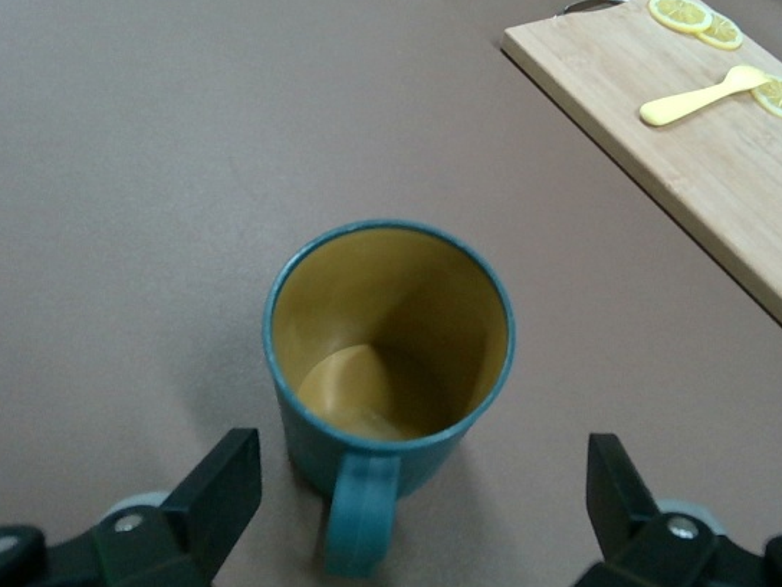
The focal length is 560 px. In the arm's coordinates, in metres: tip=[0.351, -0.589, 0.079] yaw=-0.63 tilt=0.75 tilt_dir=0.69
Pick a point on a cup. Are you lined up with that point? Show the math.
Cup: pixel (390, 333)
Where the gripper would land, going straight down: (425, 463)
Error right in the picture ≈ -0.007 m
Error up in the picture ≈ 0.080 m
Picture right, in the arm's axes = (cos(yaw), sin(yaw)) = (cos(-0.63), sin(-0.63)) = (0.808, -0.589)
Picture up, in the arm's axes = (-sin(yaw), cos(yaw)) = (0.589, 0.808)
Move = error right × picture right + error up × picture up = -0.007 × (0.808, -0.589) + 0.080 × (0.589, 0.808) = (0.041, 0.069) m
New position = tip + move = (0.351, -0.589) + (0.041, 0.069) = (0.392, -0.520) m
Length of the move = √(0.041² + 0.069²) = 0.080 m
Lined up (within 0.02 m)? 0.080 ≥ 0.02, so no
